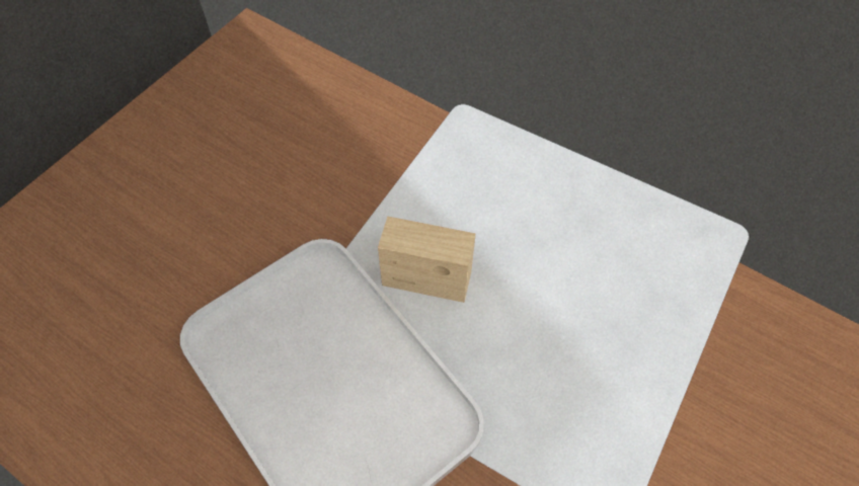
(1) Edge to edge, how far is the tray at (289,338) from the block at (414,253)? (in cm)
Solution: 0.7
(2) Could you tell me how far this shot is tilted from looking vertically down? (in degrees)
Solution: 32
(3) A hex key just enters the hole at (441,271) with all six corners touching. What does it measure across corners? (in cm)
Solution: 1.5
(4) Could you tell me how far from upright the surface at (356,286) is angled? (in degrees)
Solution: 90
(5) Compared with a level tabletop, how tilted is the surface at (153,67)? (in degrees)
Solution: 90
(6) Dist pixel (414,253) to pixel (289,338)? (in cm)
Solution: 14.1
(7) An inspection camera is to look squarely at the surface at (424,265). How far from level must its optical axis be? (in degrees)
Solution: 0
